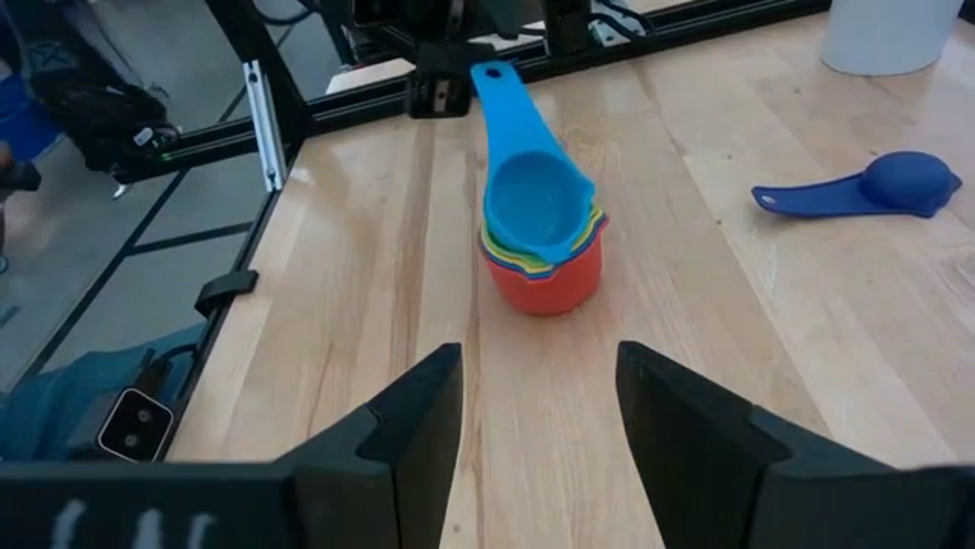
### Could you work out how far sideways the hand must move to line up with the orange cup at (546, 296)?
2.6 centimeters to the right

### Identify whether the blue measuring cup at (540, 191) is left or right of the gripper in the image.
right

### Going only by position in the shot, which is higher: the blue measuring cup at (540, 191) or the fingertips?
the blue measuring cup at (540, 191)

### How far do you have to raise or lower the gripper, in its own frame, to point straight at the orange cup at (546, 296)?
6.9 centimeters down

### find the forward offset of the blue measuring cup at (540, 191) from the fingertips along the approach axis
21.4 centimeters

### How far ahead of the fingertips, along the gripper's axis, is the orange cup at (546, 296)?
20.0 centimeters

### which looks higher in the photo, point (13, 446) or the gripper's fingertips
the gripper's fingertips

